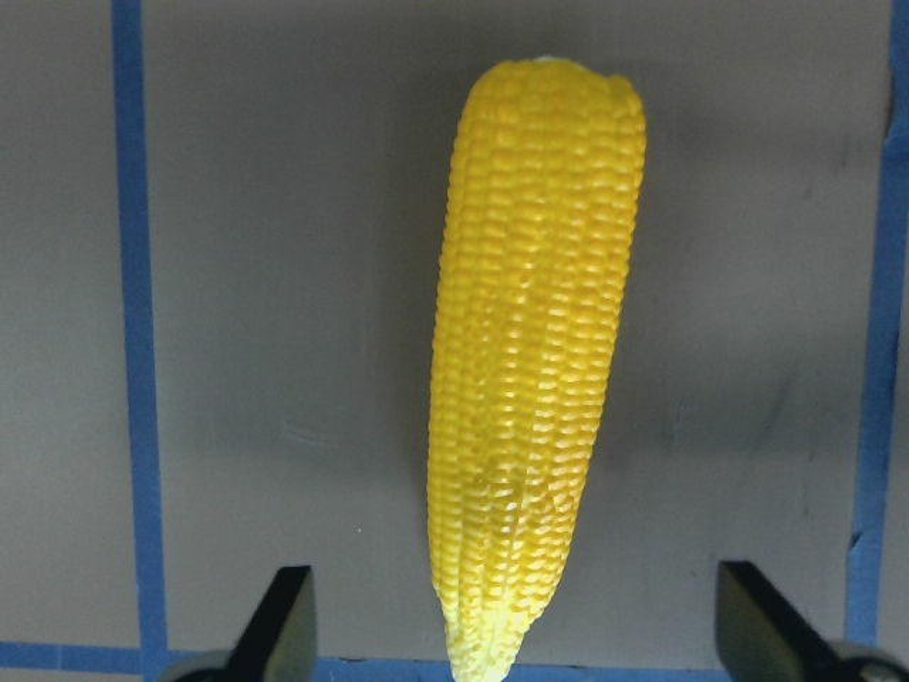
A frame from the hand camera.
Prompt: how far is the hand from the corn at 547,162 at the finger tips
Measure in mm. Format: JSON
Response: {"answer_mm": 101}

